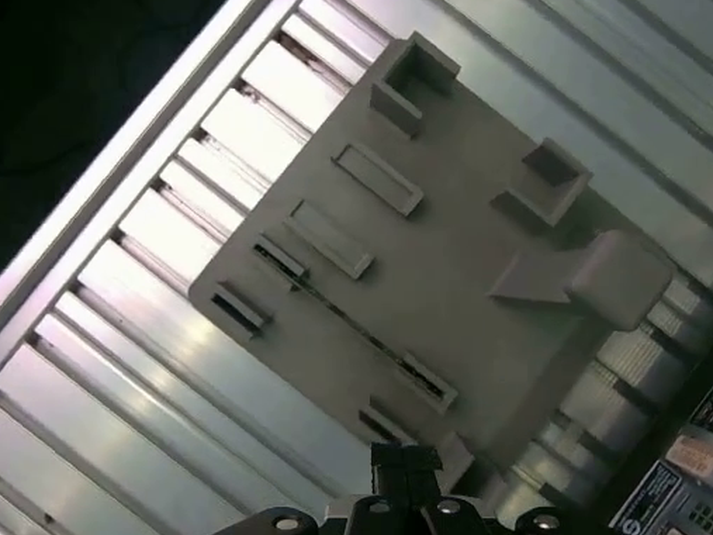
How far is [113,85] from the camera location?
3.821ft

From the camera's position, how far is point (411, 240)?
1.095 feet

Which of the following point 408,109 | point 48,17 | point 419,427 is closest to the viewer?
point 408,109

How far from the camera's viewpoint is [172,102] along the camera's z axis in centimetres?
34.2

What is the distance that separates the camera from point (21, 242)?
1164 mm

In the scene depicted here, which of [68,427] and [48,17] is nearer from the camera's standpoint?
[68,427]

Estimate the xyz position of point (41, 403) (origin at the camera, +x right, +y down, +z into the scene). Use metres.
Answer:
(-0.190, 0.082, 0.339)

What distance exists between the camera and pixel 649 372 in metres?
0.342

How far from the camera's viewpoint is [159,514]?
0.338m

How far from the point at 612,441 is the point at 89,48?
1.236 metres

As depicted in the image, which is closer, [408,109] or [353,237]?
[408,109]

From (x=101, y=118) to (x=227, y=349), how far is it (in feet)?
3.306

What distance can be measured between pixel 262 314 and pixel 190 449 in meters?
0.094

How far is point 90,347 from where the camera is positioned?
1.120ft

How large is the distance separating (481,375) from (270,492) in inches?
5.71

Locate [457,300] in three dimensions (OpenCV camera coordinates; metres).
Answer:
(0.061, 0.020, 0.334)

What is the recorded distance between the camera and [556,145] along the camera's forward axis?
0.298 meters

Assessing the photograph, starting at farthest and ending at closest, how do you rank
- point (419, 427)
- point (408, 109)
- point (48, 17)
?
point (48, 17) → point (419, 427) → point (408, 109)

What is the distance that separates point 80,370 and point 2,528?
0.340 ft

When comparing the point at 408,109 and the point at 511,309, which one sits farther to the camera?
the point at 511,309

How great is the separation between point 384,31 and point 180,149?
147 mm

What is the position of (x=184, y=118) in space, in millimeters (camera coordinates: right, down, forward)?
(-106, -91, 342)

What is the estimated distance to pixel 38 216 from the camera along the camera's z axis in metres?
1.164
